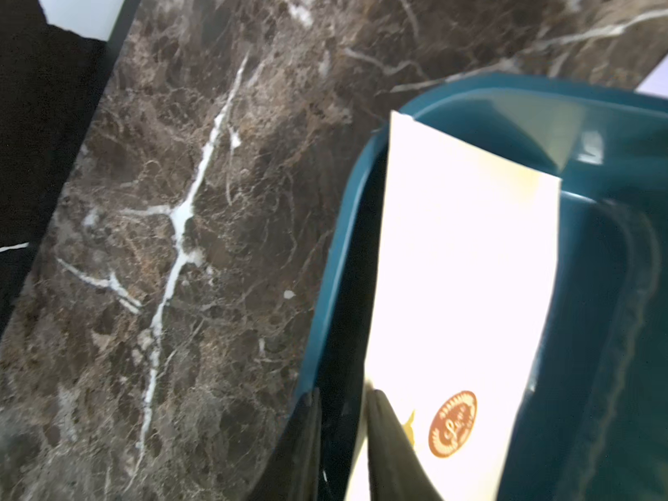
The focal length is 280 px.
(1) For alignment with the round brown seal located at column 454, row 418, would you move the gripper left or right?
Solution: right
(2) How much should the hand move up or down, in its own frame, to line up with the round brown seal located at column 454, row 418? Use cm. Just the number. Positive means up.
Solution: -3.1
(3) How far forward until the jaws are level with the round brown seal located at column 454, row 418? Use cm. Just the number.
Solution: 1.5
